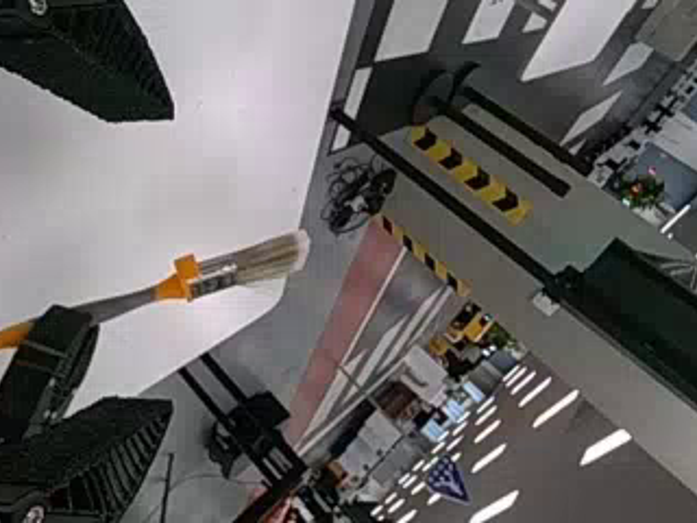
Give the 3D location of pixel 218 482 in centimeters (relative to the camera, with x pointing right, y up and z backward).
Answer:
(-125.0, -213.5, -454.7)

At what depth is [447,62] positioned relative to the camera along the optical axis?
2.472 meters

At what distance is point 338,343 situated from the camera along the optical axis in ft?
16.165

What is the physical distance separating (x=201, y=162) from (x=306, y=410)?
5894mm

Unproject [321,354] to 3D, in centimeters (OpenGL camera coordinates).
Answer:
(-27.5, -93.5, -478.2)

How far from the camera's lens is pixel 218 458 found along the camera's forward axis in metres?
3.614

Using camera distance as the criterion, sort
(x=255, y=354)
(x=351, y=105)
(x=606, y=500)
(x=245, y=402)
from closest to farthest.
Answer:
(x=245, y=402) → (x=351, y=105) → (x=255, y=354) → (x=606, y=500)

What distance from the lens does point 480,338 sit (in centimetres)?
1052.1

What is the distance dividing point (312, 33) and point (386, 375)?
8.892m

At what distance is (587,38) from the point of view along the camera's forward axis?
125.8 centimetres

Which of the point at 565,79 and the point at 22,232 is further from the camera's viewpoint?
the point at 565,79

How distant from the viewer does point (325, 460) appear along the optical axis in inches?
347.32

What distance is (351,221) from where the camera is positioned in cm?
288.9

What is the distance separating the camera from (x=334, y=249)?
3157mm

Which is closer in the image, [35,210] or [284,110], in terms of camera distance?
[35,210]

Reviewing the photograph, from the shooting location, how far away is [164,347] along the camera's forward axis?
0.732 m

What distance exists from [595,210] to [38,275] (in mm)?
2766

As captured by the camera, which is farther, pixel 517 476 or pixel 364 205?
pixel 517 476

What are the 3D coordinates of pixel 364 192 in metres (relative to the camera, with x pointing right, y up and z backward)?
(0.093, 0.395, -2.718)

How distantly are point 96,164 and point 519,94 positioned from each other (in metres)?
3.901

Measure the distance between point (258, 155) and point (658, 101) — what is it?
546.73 inches

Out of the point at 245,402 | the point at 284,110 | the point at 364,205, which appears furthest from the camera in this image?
the point at 364,205

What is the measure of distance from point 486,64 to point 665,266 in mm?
1753
